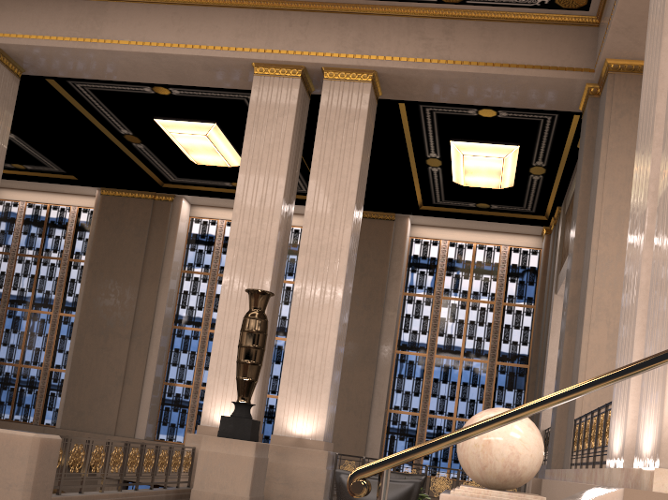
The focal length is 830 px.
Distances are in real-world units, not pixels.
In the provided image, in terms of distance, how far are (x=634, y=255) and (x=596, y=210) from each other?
186 inches

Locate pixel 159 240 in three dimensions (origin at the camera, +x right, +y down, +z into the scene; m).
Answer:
(-4.01, -0.20, 19.35)

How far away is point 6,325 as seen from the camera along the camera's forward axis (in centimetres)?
2010

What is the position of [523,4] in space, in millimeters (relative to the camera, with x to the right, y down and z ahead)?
(2554, -3278, 11548)

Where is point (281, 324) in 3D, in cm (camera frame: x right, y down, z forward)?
(-121, 172, 1899)

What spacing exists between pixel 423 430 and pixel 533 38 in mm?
9212

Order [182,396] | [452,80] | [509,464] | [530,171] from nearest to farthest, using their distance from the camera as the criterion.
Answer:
[509,464] < [452,80] < [530,171] < [182,396]

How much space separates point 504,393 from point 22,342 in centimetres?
1143

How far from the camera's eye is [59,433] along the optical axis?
1815cm

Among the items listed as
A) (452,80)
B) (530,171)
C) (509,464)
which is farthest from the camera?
(530,171)

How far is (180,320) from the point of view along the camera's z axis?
19428mm

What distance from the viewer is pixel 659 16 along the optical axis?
20.1ft

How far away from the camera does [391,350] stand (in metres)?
17.8

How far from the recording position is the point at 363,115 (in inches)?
471

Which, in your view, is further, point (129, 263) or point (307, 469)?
point (129, 263)

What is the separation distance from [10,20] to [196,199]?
23.4 feet

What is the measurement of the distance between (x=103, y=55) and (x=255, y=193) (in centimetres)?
327

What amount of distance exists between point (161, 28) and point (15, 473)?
326 inches

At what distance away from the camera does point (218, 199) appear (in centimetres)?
1943

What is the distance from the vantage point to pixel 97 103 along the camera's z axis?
15219 millimetres

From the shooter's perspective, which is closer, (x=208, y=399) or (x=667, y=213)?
(x=667, y=213)

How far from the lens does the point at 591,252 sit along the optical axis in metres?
10.2
